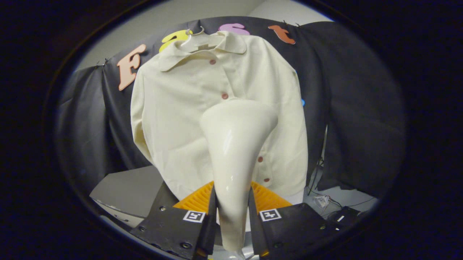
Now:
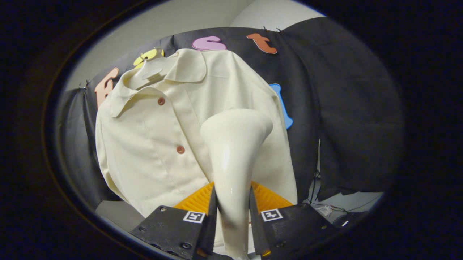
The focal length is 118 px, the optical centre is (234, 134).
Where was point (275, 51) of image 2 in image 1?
[294, 42]
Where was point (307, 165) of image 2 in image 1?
[313, 149]
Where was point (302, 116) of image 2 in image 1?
[313, 101]
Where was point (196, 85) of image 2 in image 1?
[239, 55]
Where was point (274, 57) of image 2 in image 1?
[292, 47]
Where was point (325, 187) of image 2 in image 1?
[326, 177]
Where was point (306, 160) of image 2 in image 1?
[312, 144]
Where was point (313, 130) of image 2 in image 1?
[322, 116]
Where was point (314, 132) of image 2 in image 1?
[323, 118]
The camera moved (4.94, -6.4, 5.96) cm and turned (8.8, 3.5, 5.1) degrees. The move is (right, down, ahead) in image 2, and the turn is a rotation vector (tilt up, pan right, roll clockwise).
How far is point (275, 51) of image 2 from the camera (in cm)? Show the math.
In image 1: (294, 42)
Lens distortion: too large to triangulate
Depth by eye: about 55.5 cm
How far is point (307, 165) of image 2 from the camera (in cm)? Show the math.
In image 1: (313, 149)
Lens distortion: too large to triangulate
Depth by eye: about 76.4 cm
